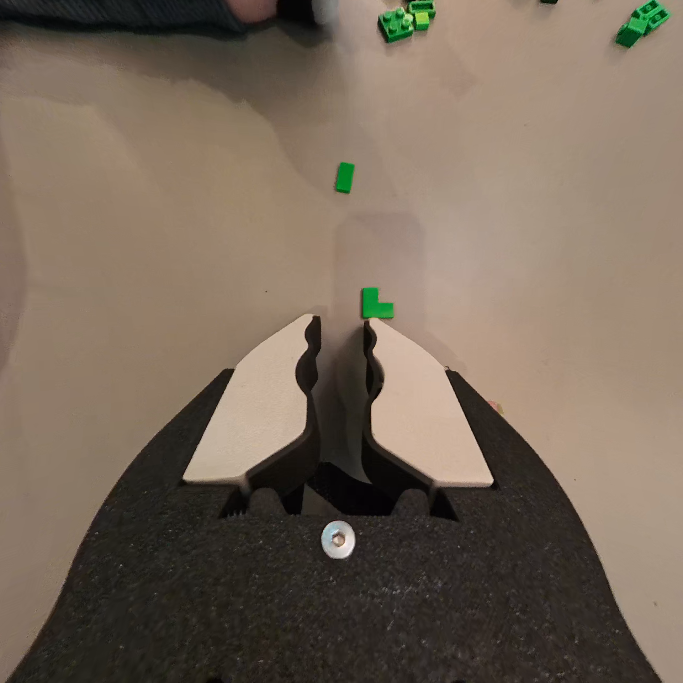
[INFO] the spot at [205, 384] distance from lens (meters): 0.144
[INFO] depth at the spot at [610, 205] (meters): 0.163
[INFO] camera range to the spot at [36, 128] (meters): 0.156
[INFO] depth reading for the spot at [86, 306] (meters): 0.146
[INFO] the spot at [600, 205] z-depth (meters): 0.163
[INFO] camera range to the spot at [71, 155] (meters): 0.155
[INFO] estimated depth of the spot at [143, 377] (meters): 0.143
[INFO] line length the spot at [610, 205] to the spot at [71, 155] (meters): 0.300
